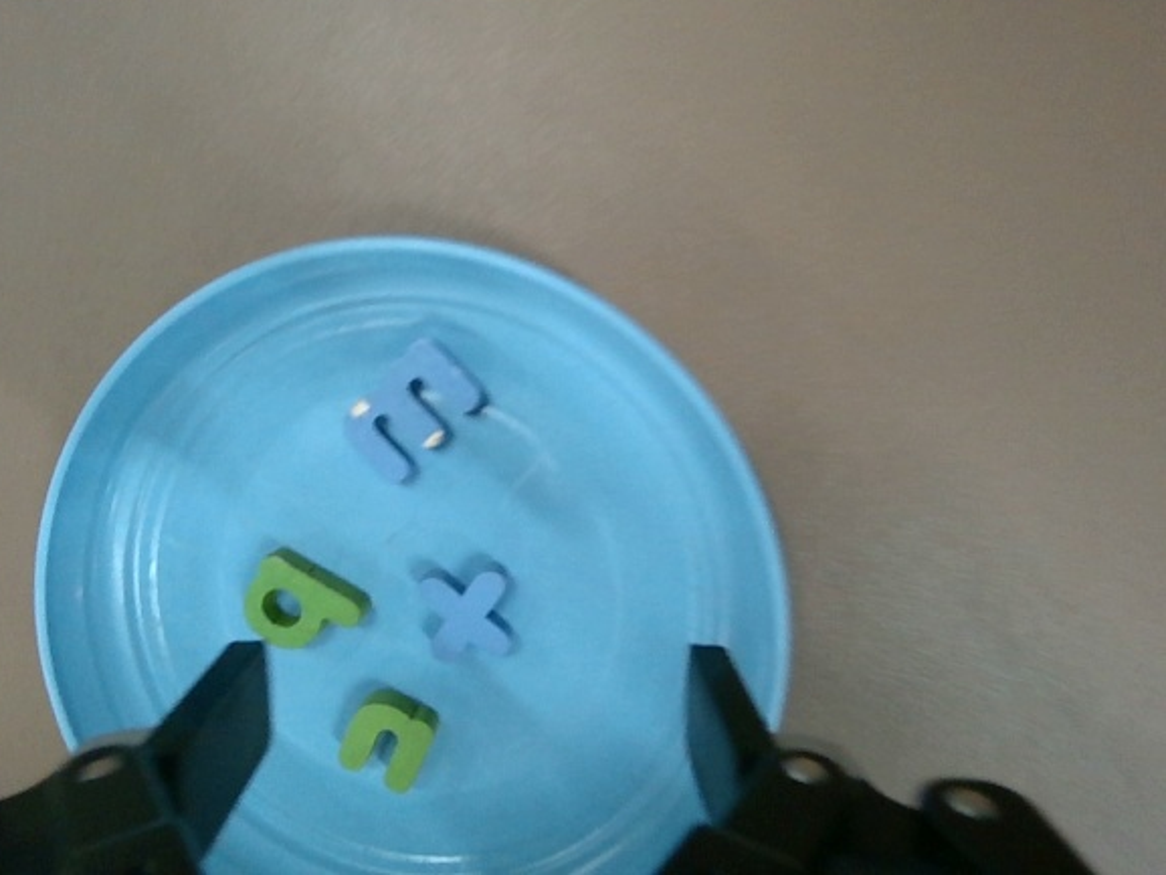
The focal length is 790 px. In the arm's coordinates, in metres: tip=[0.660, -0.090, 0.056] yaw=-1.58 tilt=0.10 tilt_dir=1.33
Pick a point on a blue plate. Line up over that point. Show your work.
Blue plate: at (136, 492)
Where the gripper would land: (508, 608)
Gap right in the image ≈ -0.103 m
Gap up in the image ≈ 0.035 m
Image right, in the arm's axes = (cos(yaw), sin(yaw)) = (cos(-1.58), sin(-1.58)) = (-0.009, -1.000)
Image up, in the arm's axes = (-sin(yaw), cos(yaw)) = (1.000, -0.009)
Move = gap right * image right + gap up * image up = -0.103 * (-0.009, -1.000) + 0.035 * (1.000, -0.009) = (0.036, 0.103) m
Goal = tip + move = (0.660, -0.090) + (0.036, 0.103) = (0.696, 0.013) m
Distance to move = sqrt(0.036^2 + 0.103^2) = 0.109 m
Lined up before moving (within 0.02 m)? 0.109 >= 0.02, so no
